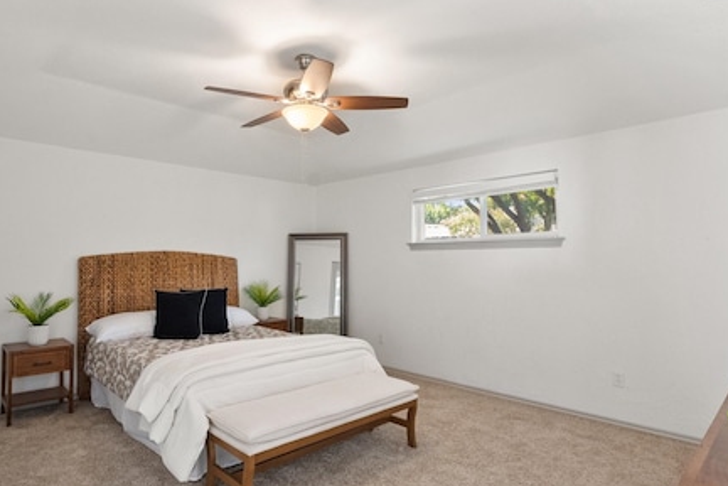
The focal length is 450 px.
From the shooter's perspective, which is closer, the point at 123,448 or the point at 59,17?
the point at 59,17

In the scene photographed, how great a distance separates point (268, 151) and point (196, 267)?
1449 mm

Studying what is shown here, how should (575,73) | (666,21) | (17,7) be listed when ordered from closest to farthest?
(17,7) → (666,21) → (575,73)

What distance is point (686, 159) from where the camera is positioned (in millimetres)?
3602

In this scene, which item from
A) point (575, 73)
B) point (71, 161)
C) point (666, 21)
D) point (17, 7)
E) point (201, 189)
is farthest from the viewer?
point (201, 189)

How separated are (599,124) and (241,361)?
3210mm

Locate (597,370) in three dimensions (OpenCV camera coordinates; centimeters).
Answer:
(185, 105, 389)

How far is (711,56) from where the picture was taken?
291 cm

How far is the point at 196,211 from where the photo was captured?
15.6 ft

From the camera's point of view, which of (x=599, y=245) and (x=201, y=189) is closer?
(x=599, y=245)

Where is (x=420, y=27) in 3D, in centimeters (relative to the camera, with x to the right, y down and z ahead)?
(27, -111, 252)

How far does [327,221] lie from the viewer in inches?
232

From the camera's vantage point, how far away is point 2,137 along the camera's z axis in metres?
3.46

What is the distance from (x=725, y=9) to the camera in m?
2.49

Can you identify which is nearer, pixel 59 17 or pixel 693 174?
pixel 59 17

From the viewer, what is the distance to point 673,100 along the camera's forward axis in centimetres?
342

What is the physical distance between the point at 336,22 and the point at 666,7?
1575 mm

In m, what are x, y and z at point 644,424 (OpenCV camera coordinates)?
(2.07, 1.38, 3.64)

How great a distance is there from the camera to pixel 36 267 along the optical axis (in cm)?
358

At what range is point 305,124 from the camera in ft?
8.85

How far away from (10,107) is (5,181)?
75 centimetres

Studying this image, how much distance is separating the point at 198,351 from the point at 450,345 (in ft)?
8.96

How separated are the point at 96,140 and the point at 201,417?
279 cm
